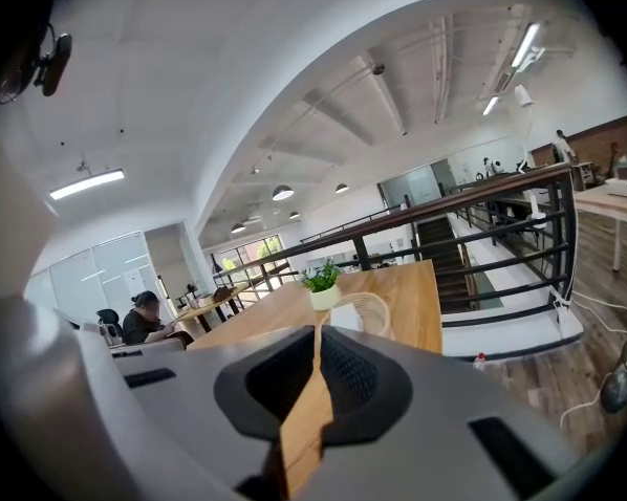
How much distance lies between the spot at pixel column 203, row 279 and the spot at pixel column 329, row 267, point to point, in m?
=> Looks like 3.685 m.
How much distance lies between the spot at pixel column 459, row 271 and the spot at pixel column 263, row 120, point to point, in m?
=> Looks like 1.867 m.
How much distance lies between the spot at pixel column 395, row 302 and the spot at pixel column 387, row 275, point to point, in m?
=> Looks like 0.238 m.
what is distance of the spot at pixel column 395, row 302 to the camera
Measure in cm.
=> About 46.0 cm.
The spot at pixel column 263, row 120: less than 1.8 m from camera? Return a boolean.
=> True
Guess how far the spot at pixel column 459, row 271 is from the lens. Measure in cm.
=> It's roughly 68.9 cm from the lens.
